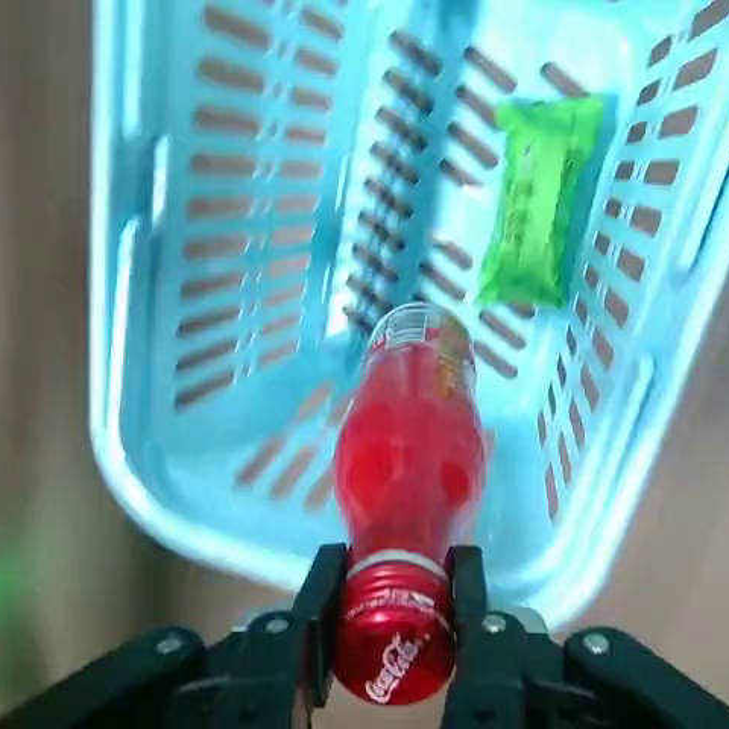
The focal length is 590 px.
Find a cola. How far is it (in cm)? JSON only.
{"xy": [406, 441], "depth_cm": 16.6}
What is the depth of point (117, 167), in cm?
22.5
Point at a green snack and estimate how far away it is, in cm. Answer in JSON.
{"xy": [542, 196], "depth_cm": 33.0}
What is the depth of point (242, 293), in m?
0.32
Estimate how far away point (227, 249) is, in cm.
29.6
